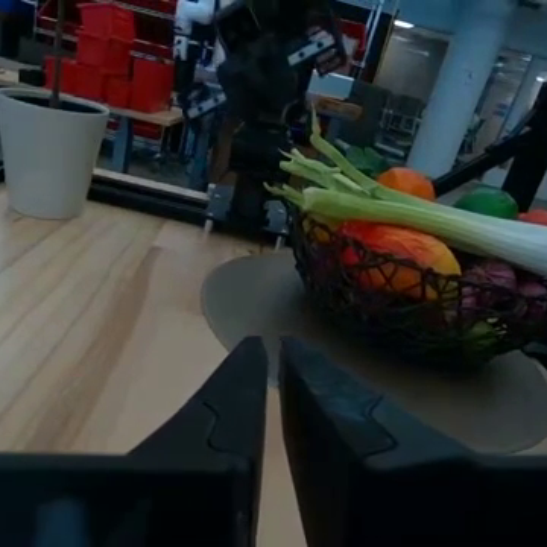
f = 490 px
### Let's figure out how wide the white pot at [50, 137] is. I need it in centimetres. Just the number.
11

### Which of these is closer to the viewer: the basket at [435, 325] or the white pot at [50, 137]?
basket

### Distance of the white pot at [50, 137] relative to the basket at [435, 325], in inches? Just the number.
18

